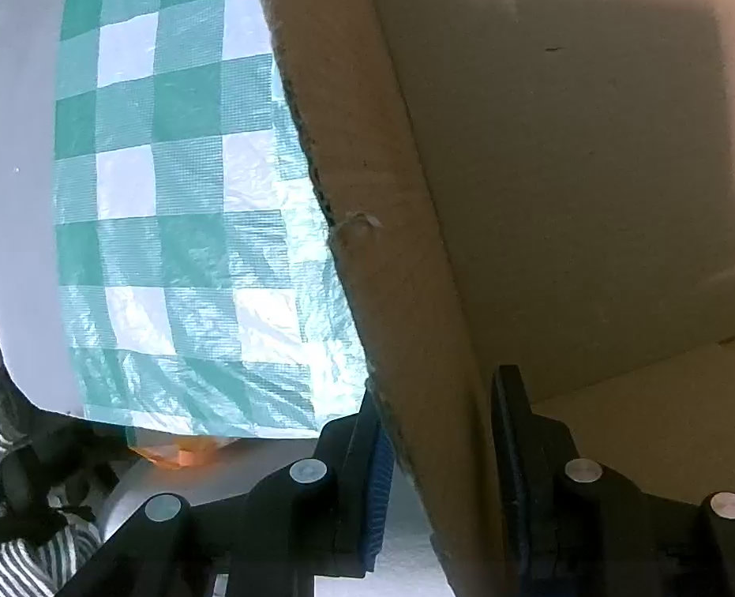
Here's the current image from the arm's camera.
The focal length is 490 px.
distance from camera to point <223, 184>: 243 mm.
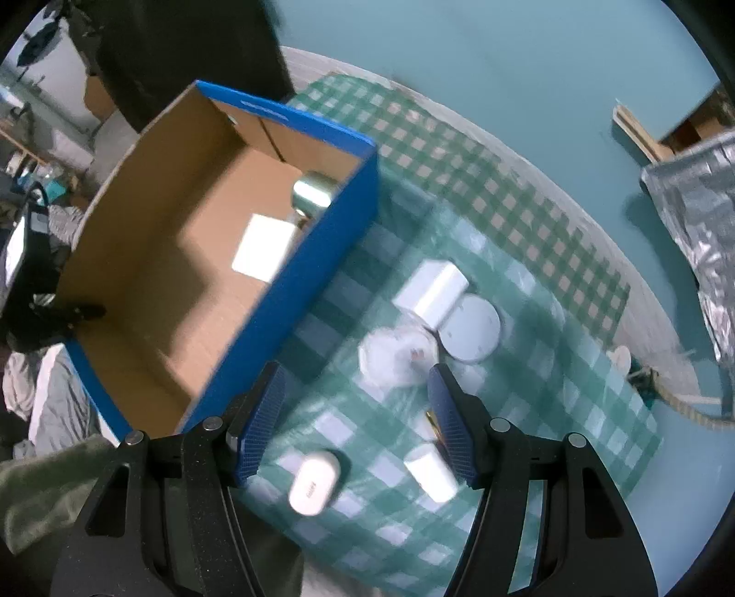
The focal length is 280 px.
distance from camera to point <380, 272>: 271 mm.
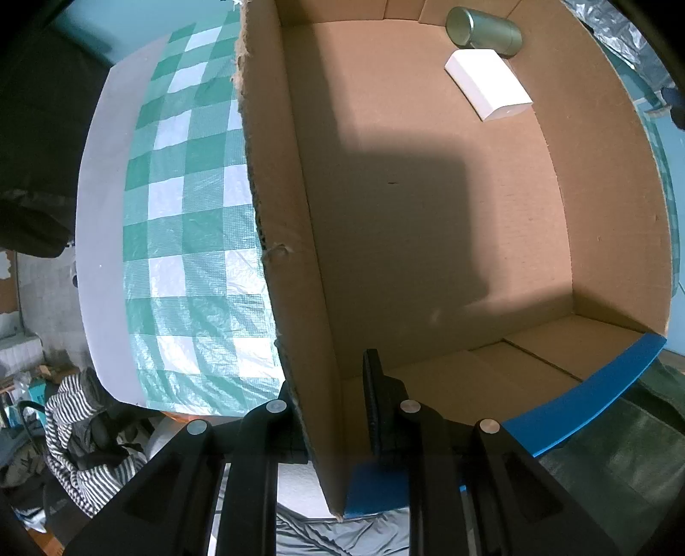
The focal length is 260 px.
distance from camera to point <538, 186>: 186 mm.
